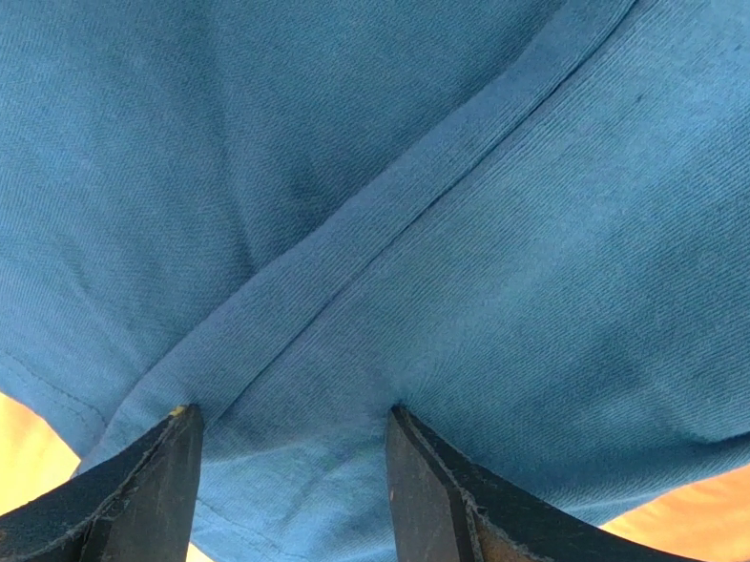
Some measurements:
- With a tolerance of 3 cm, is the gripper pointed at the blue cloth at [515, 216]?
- No.
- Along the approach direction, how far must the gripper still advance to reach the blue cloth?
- 1.1 cm.
